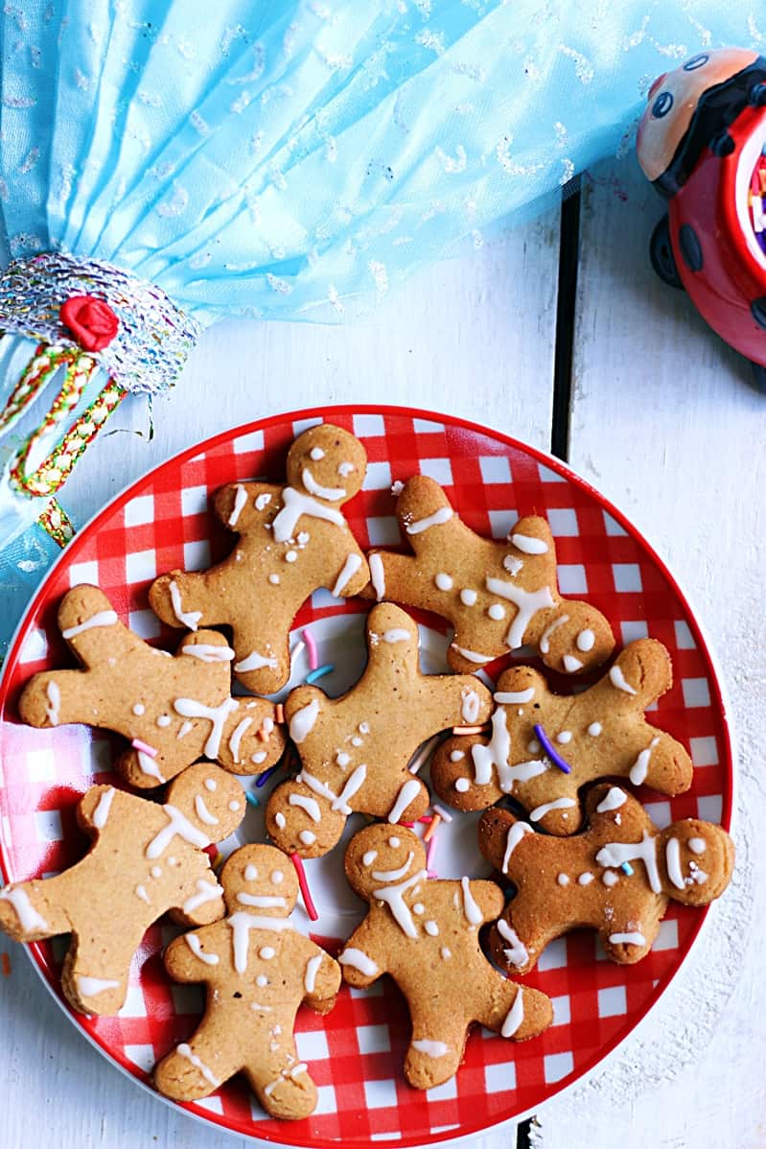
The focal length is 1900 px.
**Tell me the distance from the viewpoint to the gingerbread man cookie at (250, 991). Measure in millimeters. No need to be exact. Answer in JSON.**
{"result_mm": 572}

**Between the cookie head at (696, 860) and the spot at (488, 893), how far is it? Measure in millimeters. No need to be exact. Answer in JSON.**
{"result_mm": 64}

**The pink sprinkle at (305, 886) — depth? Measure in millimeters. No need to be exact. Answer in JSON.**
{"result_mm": 589}

